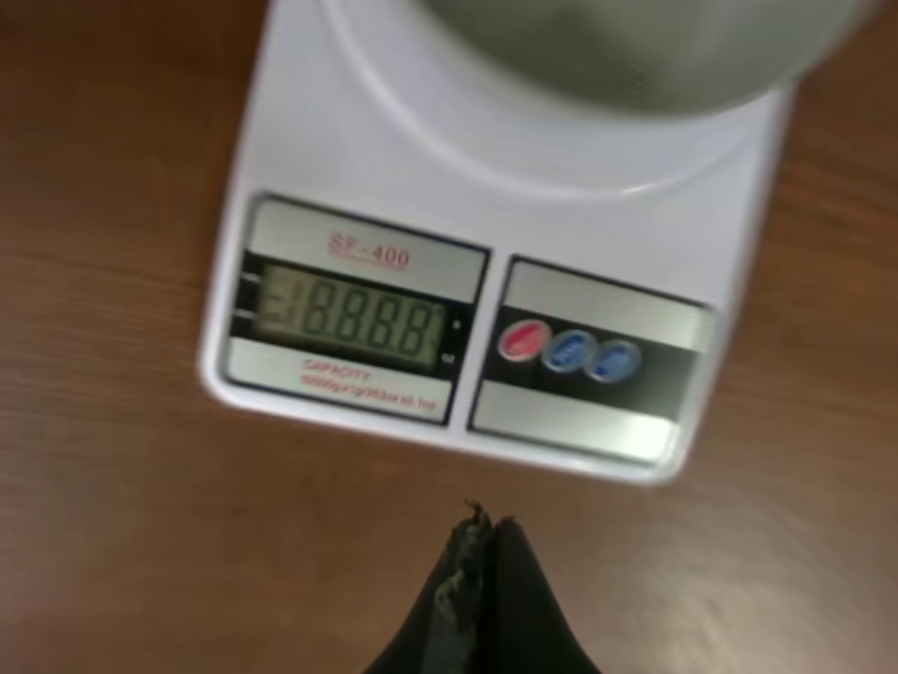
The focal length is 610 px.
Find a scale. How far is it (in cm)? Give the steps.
Position in the image: (489, 236)
Endpoints: (230, 182), (739, 298)
Size in pixels = sqrt((739 - 230)^2 + (298 - 182)^2) = 522 px
Real size ≈ 15.5 cm
Distance = focal length * real size / size in pixels = 610 * 15.5 / 522 = 18.1 cm
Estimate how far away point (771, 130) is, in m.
0.19
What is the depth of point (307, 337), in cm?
17.5
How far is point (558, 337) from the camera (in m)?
0.19
